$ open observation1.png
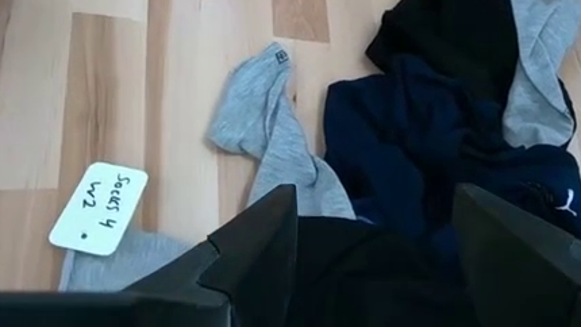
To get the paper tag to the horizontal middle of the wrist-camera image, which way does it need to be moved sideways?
Right
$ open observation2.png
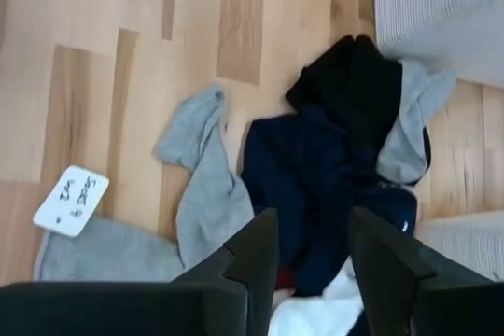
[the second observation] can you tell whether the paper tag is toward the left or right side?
Left
